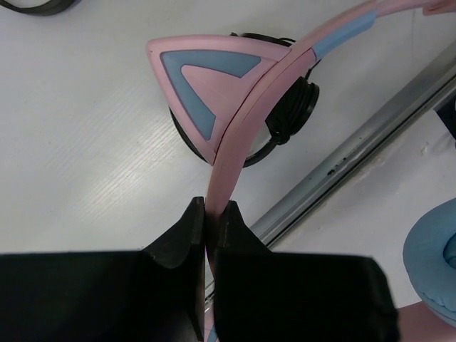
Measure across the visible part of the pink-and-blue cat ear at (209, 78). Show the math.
Real span ~ 4.1 cm
Edges: (153, 40), (243, 101)
Span in pixels = sqrt((243 - 153)**2 + (101 - 40)**2) = 109 px
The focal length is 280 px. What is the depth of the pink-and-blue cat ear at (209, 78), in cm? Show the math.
Depth = focal length * real span / span in pixels = 280 * 4.1 / 109 = 10.5 cm
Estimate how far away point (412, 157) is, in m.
0.38
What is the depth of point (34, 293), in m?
0.03
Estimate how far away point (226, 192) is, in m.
0.12
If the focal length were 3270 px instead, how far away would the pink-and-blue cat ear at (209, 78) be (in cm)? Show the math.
Depth = focal length * real span / span in pixels = 3270 * 4.1 / 109 = 123.0 cm
